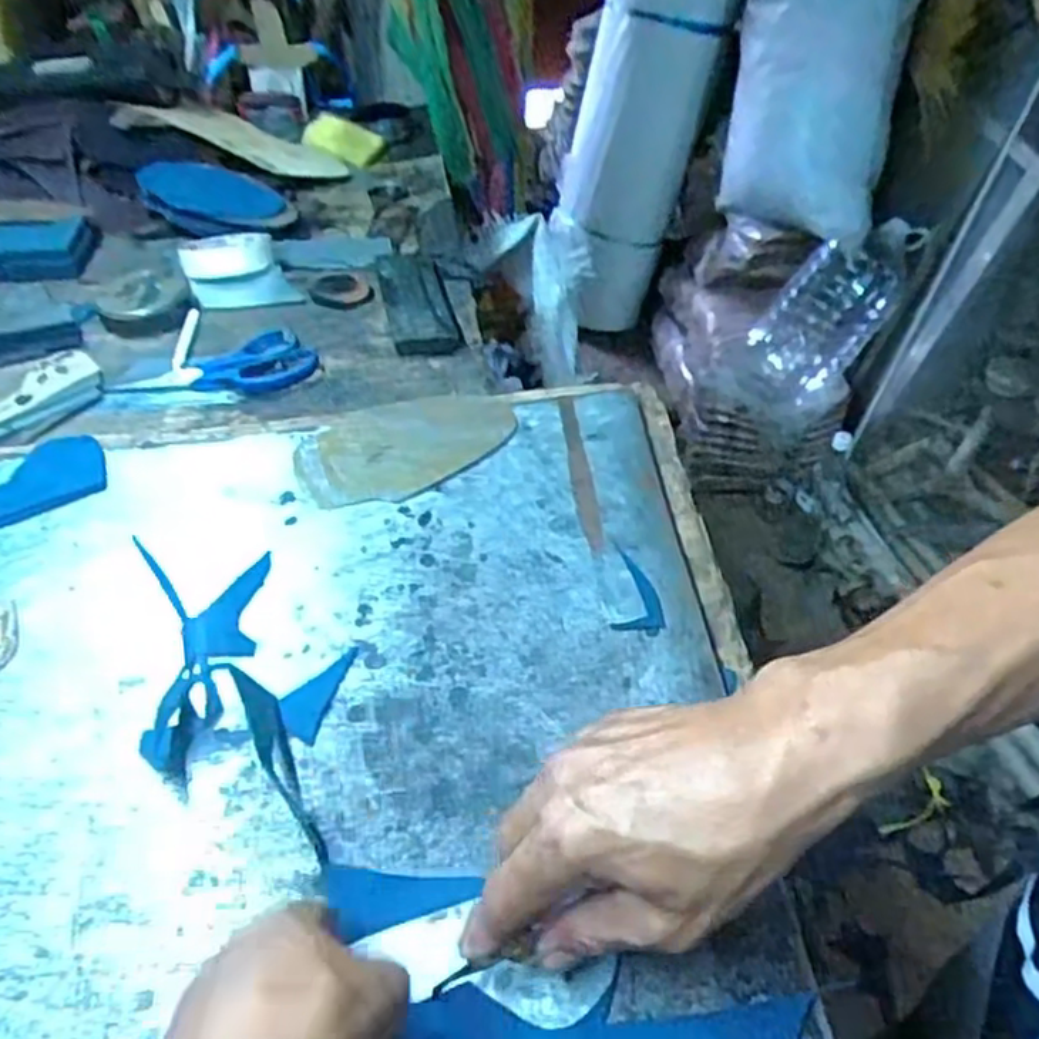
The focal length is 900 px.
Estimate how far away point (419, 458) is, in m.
0.595
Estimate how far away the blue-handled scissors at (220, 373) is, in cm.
70.1
